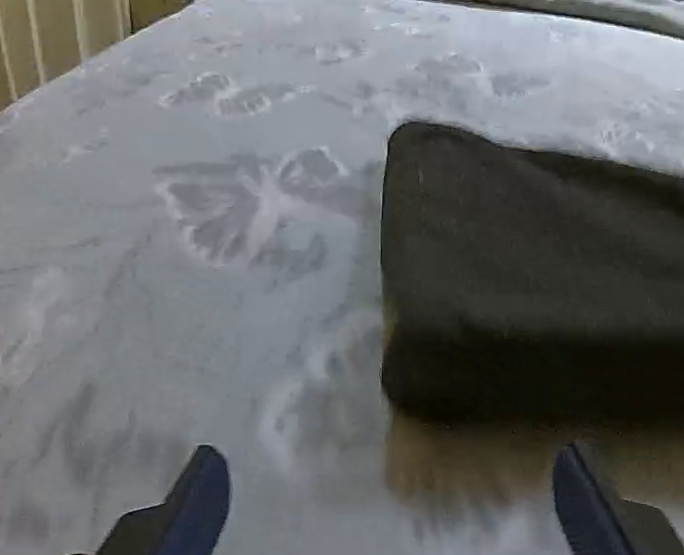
In this image, is the grey bedspread @ (66, 280) over 0.2 m away from the camera? Answer yes or no.
Answer: yes
Find the difference in distance from the camera, pixel (356, 281) versus pixel (414, 364).
Answer: 0.079 m
